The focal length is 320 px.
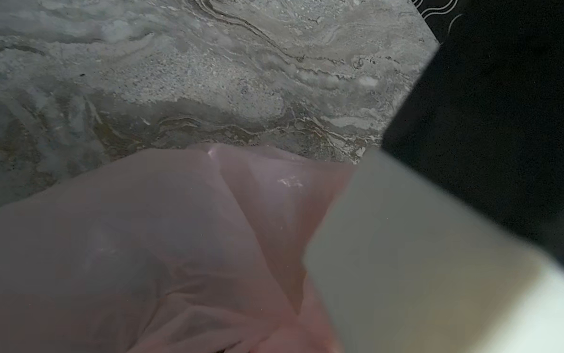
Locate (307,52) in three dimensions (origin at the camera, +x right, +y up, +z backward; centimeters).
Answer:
(2.9, 12.7, -36.1)

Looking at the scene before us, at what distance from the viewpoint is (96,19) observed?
265 millimetres

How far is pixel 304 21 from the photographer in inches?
14.71

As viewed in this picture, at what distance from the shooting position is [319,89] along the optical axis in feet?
1.155

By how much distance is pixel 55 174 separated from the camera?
22.0cm

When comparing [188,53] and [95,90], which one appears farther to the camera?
[188,53]

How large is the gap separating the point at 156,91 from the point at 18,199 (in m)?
0.115

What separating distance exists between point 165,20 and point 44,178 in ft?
0.514

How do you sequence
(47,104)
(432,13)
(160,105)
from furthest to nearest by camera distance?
(432,13), (160,105), (47,104)

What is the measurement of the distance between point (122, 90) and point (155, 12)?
78 mm

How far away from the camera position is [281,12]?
0.361 metres

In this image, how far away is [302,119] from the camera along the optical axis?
0.328 metres

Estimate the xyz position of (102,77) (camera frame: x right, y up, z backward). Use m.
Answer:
(-0.132, 0.068, -0.253)

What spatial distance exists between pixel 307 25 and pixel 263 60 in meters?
0.083

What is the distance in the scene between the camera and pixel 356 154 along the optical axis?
34.8 centimetres

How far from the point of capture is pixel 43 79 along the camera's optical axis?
0.770 feet

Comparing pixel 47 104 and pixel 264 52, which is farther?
pixel 264 52

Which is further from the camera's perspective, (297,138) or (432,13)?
(432,13)

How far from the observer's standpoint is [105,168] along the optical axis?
0.231 meters

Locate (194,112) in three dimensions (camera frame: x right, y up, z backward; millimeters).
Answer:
(-72, 49, -277)

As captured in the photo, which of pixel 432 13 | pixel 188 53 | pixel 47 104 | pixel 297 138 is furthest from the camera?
pixel 432 13

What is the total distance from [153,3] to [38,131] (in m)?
0.140
